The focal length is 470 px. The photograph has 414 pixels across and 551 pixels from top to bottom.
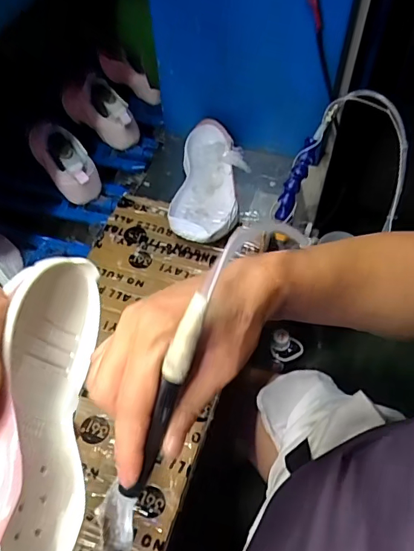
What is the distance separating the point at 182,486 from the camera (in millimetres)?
494

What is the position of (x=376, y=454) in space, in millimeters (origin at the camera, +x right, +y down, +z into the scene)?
(114, 121, 309)

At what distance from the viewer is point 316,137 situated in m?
0.638

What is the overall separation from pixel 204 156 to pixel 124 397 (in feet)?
1.908

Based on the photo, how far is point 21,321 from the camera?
1.088ft

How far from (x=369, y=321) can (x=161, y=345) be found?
0.187 meters

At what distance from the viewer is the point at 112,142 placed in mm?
859

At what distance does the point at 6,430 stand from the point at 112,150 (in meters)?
0.692

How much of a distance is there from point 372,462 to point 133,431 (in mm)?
166

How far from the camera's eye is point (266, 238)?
710 millimetres

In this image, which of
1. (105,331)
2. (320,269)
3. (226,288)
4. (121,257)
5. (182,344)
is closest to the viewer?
(182,344)

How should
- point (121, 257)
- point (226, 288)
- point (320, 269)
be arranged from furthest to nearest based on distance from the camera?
point (121, 257)
point (320, 269)
point (226, 288)

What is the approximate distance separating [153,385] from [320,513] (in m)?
0.180

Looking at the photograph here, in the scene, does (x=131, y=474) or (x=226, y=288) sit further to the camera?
(x=226, y=288)

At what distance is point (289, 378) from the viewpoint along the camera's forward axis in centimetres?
69.3

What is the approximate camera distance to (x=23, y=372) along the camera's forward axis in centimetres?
32.0

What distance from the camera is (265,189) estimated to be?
77.5cm

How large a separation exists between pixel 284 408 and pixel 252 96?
556 mm

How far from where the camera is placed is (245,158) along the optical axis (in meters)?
0.763

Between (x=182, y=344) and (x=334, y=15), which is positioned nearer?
(x=182, y=344)

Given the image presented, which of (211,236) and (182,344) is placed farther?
(211,236)

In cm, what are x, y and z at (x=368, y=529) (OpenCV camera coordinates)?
(9.8, 15.4, 27.4)

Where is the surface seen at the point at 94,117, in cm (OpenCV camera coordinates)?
(-20.4, -28.5, 86.1)
